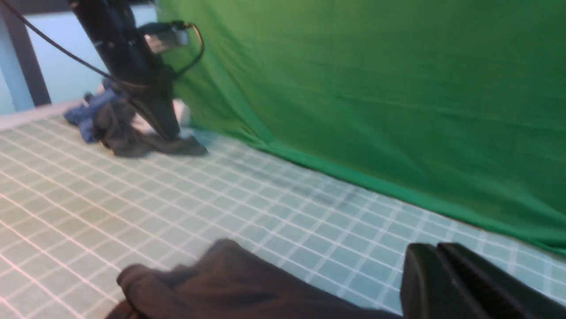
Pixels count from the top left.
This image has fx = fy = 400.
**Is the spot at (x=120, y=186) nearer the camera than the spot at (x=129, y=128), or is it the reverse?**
The spot at (x=120, y=186) is closer to the camera.

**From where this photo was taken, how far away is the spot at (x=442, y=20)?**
Looks like 65.7 cm.

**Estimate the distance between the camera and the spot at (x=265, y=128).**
Maybe 92.9 cm.

